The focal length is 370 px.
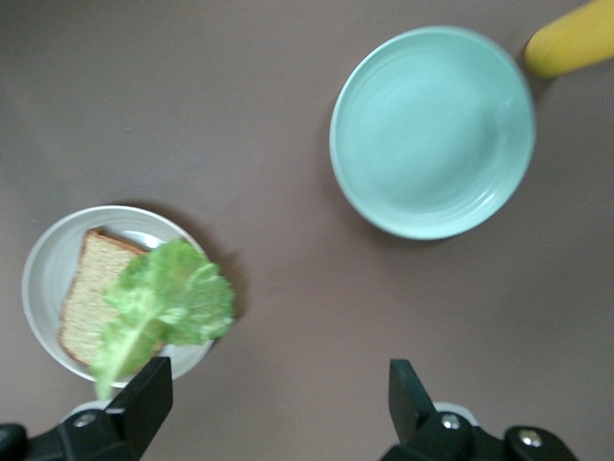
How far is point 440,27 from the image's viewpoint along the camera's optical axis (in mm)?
364

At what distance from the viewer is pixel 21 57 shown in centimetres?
36.0

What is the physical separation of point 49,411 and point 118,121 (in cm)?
34.5

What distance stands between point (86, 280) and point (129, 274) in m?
0.055

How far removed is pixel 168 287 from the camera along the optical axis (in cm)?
36.2

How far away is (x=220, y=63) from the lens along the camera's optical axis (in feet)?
1.197

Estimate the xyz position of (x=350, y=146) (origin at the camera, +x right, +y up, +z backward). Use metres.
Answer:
(0.041, 0.085, -0.370)

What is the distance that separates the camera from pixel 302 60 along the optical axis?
0.366 metres

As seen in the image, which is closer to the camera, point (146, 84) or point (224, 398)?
point (146, 84)

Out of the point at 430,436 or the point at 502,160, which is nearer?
the point at 430,436

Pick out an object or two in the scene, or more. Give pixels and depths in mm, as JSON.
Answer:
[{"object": "plate", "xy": [39, 288], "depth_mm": 381}]

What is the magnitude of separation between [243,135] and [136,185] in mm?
123

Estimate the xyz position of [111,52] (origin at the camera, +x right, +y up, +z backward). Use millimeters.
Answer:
(-194, 176, -361)

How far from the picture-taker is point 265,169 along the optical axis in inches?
15.16

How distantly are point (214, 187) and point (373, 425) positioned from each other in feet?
1.107

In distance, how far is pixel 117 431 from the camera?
10.9 centimetres

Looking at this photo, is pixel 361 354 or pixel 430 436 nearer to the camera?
pixel 430 436

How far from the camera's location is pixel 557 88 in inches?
14.87
